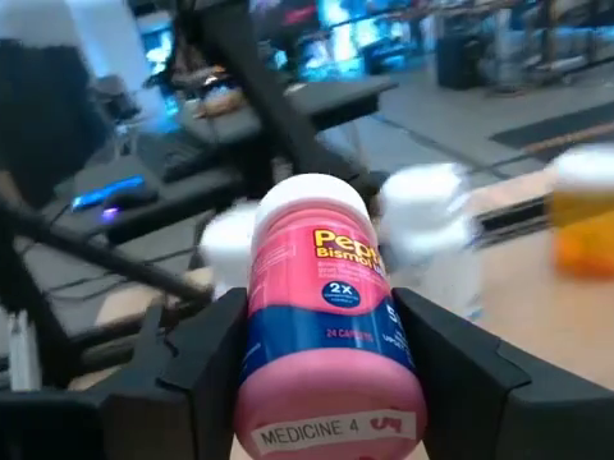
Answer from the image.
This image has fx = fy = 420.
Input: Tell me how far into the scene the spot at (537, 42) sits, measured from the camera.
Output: 473.0 centimeters
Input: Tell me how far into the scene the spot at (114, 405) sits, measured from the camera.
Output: 3.8 centimeters
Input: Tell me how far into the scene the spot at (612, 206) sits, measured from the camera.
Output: 22.1 centimeters
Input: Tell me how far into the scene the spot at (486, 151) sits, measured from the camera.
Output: 312.1 centimeters
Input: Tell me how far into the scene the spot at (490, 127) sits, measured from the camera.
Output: 355.3 centimeters
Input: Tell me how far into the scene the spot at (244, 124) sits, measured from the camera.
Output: 86.8 centimeters
